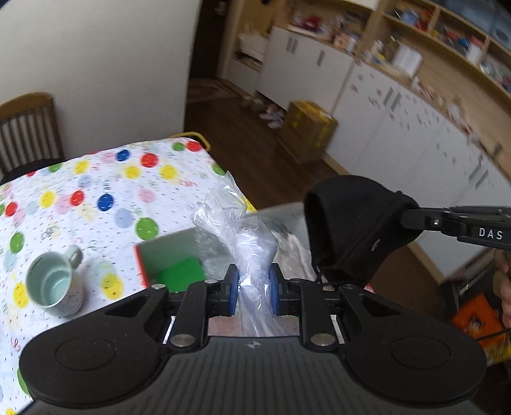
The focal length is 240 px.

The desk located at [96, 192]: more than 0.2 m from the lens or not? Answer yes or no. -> yes
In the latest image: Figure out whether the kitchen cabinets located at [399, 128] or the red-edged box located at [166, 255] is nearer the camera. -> the red-edged box
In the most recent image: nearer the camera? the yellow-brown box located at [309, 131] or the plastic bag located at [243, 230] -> the plastic bag
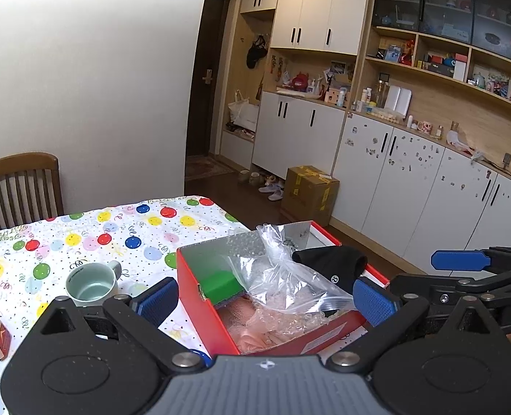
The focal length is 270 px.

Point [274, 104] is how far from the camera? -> about 2.522 m
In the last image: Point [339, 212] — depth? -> about 2.202 m
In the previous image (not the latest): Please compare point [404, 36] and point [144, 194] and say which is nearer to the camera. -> point [144, 194]
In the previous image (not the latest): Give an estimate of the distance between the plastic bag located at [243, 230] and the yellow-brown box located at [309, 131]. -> about 1.739 m
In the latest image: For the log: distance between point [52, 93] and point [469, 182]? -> about 2.344 m
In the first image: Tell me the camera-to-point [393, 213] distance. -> about 0.171 m
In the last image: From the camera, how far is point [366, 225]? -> about 2.030 m
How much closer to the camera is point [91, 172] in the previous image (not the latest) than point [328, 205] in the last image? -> 1.702 m
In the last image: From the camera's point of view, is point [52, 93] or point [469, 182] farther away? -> point [469, 182]
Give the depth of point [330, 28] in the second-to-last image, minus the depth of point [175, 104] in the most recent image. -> 0.421 m
